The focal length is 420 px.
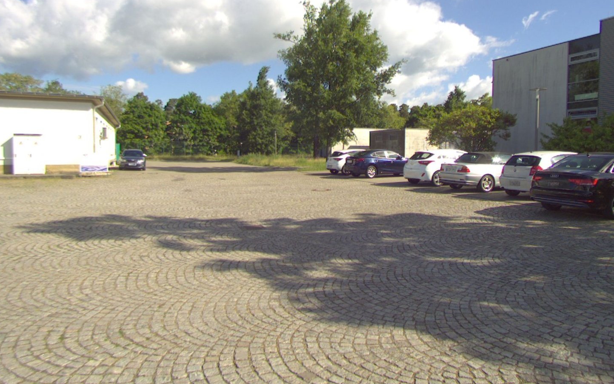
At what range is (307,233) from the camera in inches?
344

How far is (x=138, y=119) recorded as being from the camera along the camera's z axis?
70793mm

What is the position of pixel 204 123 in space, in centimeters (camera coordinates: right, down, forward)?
(-1802, -1157, 7367)

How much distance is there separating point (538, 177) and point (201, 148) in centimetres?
6798

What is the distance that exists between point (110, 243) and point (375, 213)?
6.29 m

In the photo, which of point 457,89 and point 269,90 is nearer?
point 269,90

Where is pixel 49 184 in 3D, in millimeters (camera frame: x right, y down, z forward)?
(-10917, -313, 18071)

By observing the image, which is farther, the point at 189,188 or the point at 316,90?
the point at 316,90

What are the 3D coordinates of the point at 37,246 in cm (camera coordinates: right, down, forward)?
(-442, 86, 704)

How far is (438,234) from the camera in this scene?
8037 mm

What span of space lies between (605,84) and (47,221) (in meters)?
27.7

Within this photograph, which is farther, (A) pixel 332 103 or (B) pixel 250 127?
(B) pixel 250 127

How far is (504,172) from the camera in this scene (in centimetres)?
1326

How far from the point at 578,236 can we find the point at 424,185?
31.9ft

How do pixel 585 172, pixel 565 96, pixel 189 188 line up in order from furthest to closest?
pixel 565 96 → pixel 189 188 → pixel 585 172

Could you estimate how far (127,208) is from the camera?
11.8 metres

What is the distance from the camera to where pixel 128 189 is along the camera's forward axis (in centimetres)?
1709

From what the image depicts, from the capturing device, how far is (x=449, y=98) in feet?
257

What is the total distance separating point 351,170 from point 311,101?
778 cm

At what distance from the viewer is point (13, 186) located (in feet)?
55.7

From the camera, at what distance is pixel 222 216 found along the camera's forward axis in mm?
10707

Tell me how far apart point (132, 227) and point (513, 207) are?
9.38m

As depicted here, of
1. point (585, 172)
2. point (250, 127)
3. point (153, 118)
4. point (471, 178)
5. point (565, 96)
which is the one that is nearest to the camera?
point (585, 172)
